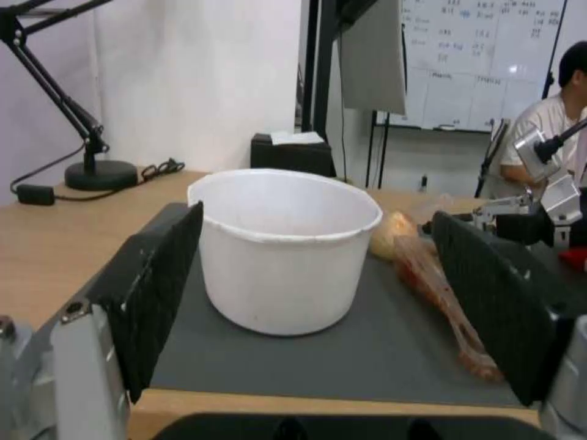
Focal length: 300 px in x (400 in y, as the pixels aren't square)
What distance separates the point at <145, 181> from the camera?
Options: 68.1 cm | 147.6 cm
Answer: 68.1 cm
For the point at <271, 44> and the point at <392, 33>, whose distance to the camera is larger?
Options: the point at <392, 33> | the point at <271, 44>
Answer: the point at <392, 33>
From where the camera sits, does the point at <464, 91> lie nearer than the point at <84, 265>?
Options: Yes | No
Answer: No
the depth at the point at <271, 315>?
Options: 41.0 cm | 27.5 cm
Answer: 27.5 cm
